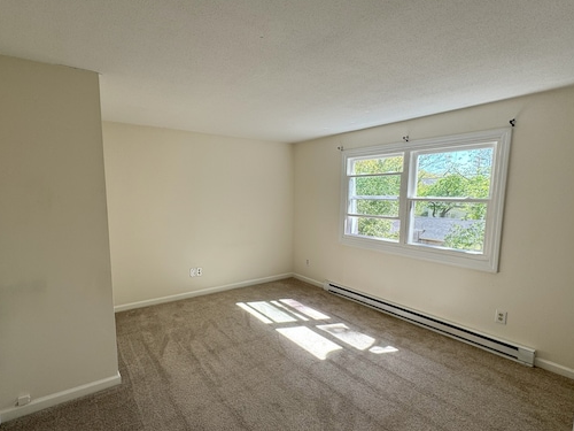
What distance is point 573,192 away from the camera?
101 inches

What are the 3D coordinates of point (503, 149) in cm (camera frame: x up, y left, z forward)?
(56, -188, 289)

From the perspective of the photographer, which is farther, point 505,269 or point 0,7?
point 505,269

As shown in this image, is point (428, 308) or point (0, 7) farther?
point (428, 308)

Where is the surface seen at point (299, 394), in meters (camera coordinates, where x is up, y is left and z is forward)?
(-1.33, -0.08, 2.19)

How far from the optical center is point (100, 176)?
203cm

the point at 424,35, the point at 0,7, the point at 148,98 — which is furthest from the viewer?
the point at 148,98

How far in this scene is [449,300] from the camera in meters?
3.28

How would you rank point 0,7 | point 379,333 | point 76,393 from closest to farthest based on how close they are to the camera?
point 0,7 → point 76,393 → point 379,333

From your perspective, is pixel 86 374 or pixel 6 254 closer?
pixel 6 254

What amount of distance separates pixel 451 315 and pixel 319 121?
251 centimetres

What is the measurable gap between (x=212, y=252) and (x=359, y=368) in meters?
2.52

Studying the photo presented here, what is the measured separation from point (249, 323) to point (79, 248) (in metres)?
1.96

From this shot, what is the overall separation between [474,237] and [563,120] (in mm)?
1140

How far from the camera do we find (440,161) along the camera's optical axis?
3.42 meters

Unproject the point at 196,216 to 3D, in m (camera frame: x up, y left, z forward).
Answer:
(-0.02, 1.26, 4.06)

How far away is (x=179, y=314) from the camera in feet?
11.4

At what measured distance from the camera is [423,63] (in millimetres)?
2022

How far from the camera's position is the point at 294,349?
281cm

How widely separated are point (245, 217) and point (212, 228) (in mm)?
555

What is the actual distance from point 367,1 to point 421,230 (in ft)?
8.96

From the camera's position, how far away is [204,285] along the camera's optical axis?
422 cm

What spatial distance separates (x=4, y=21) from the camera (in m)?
1.37
